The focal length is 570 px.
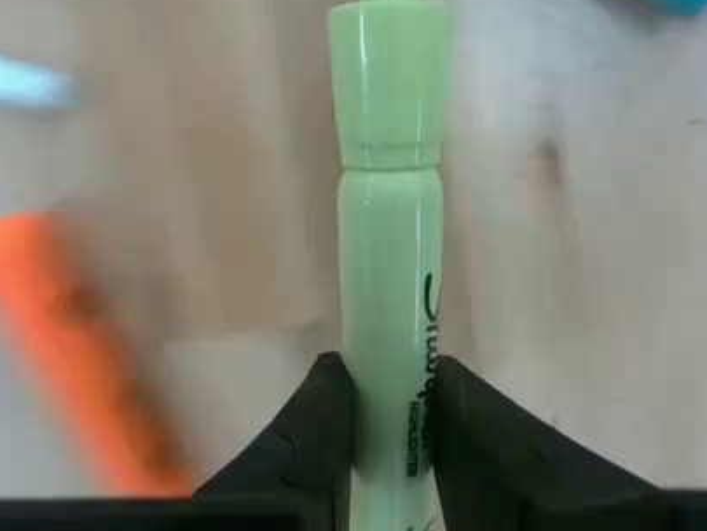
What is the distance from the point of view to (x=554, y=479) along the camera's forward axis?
0.202 feet

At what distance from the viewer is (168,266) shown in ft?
0.459

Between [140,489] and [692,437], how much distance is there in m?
0.139

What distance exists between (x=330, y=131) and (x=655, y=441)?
0.363 feet

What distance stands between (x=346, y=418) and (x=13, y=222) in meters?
0.101

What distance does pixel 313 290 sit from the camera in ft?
0.457

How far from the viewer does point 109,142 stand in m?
0.134

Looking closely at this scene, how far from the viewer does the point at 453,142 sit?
0.131 metres

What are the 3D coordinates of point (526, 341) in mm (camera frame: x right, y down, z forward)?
(42, 19, 140)

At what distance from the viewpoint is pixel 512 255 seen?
13.5cm

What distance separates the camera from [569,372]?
5.53 inches

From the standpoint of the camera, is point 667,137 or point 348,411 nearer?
point 348,411

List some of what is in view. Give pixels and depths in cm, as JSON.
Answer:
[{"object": "pale green highlighter", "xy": [388, 222], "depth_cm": 8.4}]

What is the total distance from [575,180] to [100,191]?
113 millimetres

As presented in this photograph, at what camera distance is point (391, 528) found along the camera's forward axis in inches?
3.76

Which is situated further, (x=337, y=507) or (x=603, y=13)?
(x=603, y=13)

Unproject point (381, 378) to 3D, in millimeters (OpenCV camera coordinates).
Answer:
(4, 18, 90)
